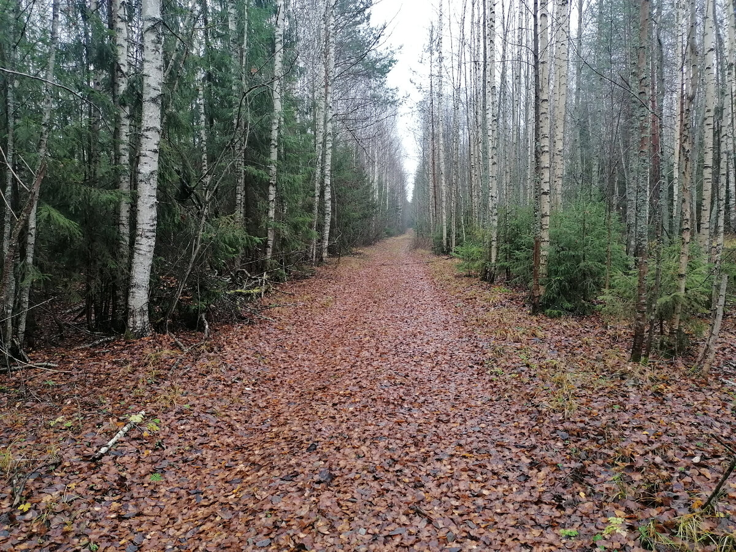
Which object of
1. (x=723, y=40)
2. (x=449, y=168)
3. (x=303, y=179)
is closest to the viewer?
(x=303, y=179)

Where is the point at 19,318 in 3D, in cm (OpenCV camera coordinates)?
(-549, 66, 617)

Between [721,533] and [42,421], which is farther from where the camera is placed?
[42,421]

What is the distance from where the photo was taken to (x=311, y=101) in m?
17.4

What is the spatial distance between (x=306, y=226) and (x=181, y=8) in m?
8.20

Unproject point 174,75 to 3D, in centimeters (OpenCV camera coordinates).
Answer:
(-395, -410, 800)

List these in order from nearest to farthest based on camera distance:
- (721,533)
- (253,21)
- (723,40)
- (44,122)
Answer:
1. (721,533)
2. (44,122)
3. (253,21)
4. (723,40)

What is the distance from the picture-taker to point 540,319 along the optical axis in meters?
8.70

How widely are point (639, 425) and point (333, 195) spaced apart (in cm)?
1915

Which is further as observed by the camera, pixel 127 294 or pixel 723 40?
pixel 723 40

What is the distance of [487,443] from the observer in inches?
175

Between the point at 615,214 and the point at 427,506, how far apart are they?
34.1 ft

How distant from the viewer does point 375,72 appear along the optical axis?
2048 cm

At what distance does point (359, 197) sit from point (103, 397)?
20.7 metres

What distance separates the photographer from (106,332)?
7582mm

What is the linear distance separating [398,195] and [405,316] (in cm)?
5448

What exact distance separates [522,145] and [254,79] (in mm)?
20761

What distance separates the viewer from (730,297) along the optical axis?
705cm

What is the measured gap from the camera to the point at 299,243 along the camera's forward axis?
14.1 meters

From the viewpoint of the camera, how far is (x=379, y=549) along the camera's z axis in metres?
3.11

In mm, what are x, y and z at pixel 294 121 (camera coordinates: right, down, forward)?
(-2626, -5526, 14047)

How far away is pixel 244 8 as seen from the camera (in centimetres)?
984
